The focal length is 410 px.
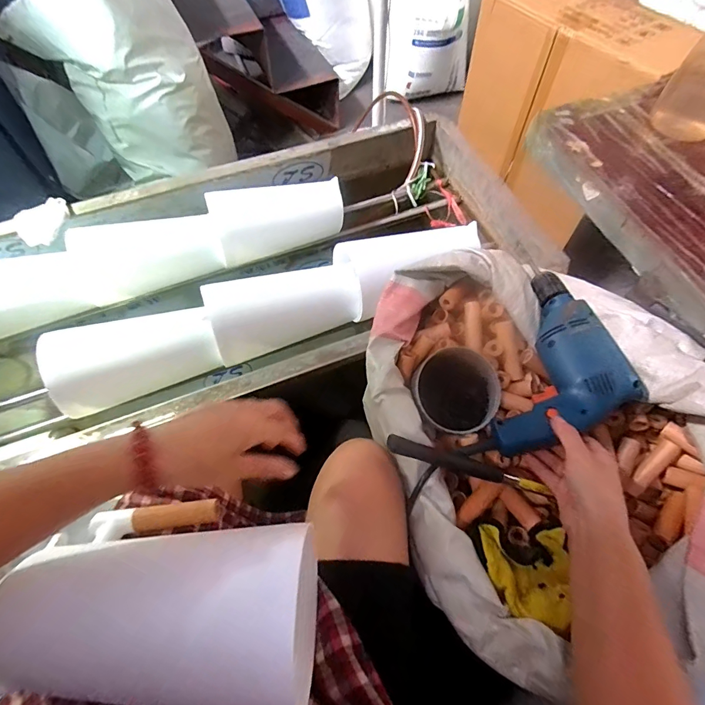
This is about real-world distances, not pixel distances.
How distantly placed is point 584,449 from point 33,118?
138.1 cm

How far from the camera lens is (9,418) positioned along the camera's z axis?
66.1 centimetres

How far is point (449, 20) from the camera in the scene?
151.0 centimetres

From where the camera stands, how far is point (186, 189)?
754mm

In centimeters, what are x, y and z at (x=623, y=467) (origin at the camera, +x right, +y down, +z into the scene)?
(33.6, 14.2, 50.2)

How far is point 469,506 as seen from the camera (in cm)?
46.6

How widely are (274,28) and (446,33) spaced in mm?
659

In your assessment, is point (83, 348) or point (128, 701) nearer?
point (128, 701)

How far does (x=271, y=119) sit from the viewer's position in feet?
5.149

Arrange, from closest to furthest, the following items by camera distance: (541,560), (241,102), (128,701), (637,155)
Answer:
(128,701) < (541,560) < (637,155) < (241,102)

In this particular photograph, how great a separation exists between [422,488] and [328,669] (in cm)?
19.0

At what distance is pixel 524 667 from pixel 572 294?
44.2cm

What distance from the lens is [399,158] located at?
0.896 meters

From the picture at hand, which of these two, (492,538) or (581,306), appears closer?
(492,538)

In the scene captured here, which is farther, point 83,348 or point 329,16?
point 329,16

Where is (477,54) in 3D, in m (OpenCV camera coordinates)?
(0.304, -0.724, 0.984)

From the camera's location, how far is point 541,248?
72.3cm

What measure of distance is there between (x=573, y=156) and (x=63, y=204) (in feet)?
2.716

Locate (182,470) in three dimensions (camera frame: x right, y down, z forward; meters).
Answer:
(-0.136, 0.095, 0.324)

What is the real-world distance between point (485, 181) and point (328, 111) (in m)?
1.106

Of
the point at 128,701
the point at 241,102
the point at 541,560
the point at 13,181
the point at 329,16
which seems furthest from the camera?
the point at 241,102

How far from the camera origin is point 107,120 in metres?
1.023

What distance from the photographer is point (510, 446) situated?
469mm
